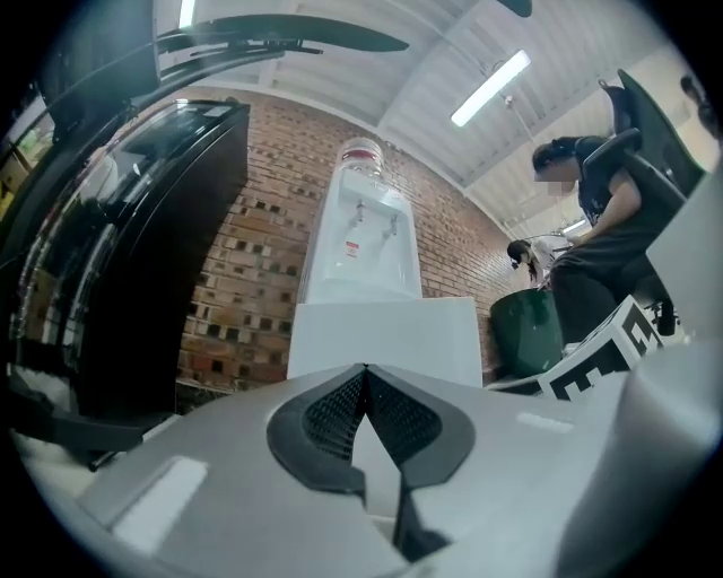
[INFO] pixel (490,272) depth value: 67.9 in
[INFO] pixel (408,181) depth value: 56.5 in
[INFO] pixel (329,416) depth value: 2.8 in
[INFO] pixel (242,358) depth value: 19.6 in
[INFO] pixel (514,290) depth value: 82.2 in
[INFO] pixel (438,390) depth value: 2.9 in
